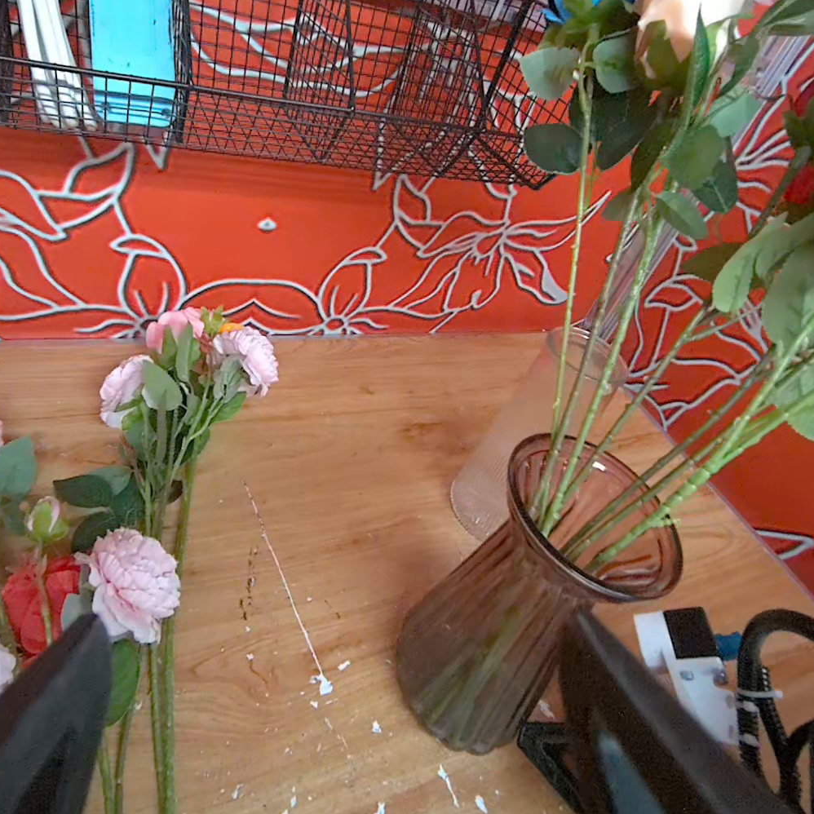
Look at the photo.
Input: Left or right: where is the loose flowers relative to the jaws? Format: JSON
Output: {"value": "left"}
